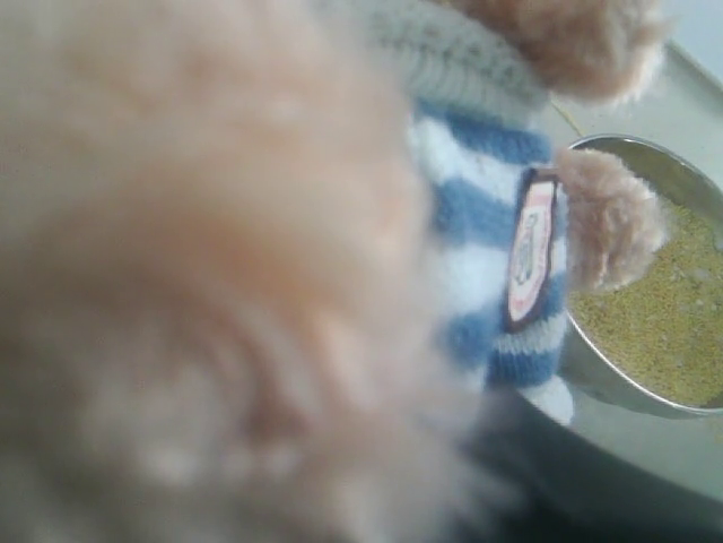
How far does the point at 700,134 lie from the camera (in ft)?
1.374

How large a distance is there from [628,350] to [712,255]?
8.0 cm

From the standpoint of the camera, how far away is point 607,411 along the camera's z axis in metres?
0.286

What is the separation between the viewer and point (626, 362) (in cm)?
25.3

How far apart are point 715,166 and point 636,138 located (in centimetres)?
15.3

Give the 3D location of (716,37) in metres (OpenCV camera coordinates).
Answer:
(0.309, -0.180, 0.485)

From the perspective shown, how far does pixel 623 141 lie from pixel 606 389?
0.137m

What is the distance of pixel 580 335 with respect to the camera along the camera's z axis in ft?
0.729

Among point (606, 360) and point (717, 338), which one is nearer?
point (606, 360)

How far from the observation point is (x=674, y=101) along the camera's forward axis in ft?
1.402

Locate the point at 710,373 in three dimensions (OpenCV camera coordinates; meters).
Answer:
(0.160, 0.058, 0.257)

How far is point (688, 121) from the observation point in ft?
1.380

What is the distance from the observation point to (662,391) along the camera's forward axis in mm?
246

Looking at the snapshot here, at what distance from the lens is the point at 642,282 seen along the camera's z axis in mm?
277

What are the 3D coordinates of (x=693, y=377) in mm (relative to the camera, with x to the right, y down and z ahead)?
(151, 59, 255)

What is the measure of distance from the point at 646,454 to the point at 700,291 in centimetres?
8.6

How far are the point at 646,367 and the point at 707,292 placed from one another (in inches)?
2.37

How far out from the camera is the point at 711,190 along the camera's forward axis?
0.301 meters
